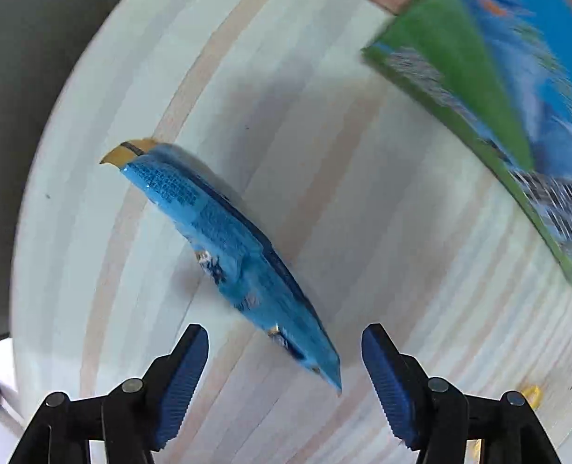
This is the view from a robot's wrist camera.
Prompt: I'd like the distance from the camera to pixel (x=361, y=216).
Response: About 13.0 cm

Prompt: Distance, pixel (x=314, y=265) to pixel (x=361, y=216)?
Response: About 3.2 cm

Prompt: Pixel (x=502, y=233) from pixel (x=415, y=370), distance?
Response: About 12.2 cm

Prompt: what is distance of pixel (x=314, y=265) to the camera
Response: About 13.1 cm

